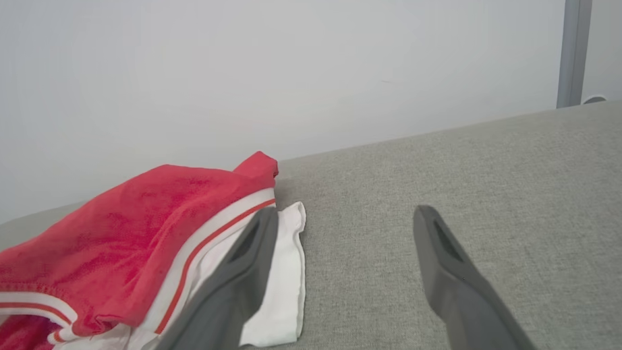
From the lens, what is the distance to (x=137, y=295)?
201mm

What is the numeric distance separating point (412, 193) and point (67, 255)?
24.6 centimetres

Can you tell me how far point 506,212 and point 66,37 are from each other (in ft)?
1.892

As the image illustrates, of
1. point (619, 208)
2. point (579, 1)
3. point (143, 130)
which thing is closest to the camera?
point (619, 208)

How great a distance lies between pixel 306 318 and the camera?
0.212m

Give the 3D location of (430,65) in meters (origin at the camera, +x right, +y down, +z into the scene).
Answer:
(0.162, -0.150, 0.437)

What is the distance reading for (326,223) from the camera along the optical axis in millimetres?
275

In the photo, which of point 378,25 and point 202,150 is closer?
point 378,25

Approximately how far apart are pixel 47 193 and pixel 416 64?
670 millimetres

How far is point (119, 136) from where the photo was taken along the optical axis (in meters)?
0.550

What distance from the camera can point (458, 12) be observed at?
0.398 meters

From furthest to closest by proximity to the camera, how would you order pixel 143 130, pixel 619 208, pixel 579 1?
pixel 143 130 > pixel 579 1 > pixel 619 208

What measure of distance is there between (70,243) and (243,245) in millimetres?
190

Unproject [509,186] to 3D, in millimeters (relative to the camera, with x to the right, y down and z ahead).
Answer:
(150, 9, 242)

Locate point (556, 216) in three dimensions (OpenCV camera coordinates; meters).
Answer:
(0.162, 0.028, 0.208)

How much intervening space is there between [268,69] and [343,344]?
37.4 centimetres

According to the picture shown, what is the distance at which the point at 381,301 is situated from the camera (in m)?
0.204

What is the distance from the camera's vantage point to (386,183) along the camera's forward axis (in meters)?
0.292

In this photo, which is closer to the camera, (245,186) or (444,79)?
(245,186)

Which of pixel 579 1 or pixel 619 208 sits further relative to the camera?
pixel 579 1

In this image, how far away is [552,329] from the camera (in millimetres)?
160

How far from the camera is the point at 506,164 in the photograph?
10.38 inches

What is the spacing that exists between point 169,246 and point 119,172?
44.7 cm
